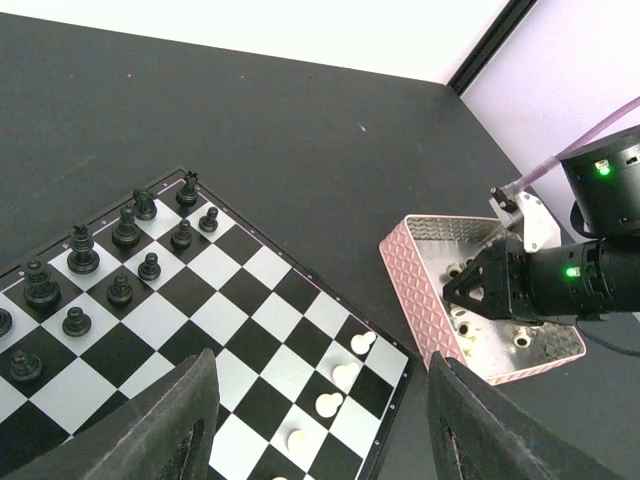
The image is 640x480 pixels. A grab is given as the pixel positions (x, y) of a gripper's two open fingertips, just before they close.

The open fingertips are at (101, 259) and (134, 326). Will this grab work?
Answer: No

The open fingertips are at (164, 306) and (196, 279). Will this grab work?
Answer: No

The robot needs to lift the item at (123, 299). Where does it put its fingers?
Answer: [[99, 304], [140, 279]]

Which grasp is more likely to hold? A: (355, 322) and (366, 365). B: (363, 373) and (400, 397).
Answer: A

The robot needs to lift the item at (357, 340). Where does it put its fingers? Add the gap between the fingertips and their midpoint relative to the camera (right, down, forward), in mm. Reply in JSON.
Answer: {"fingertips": [[356, 322], [368, 365]], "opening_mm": 38, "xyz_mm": [34, 84, 325]}

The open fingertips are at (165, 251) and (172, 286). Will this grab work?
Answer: No

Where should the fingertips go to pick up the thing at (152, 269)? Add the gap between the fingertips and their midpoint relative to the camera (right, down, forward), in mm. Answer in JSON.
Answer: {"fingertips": [[119, 270], [177, 266]], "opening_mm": 40, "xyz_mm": [-125, 19, 284]}

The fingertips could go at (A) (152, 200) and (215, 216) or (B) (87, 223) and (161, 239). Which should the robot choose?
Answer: B

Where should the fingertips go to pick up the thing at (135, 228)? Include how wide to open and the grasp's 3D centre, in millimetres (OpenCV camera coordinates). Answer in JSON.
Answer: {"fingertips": [[102, 210], [148, 249]], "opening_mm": 46, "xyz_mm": [-146, -10, 290]}

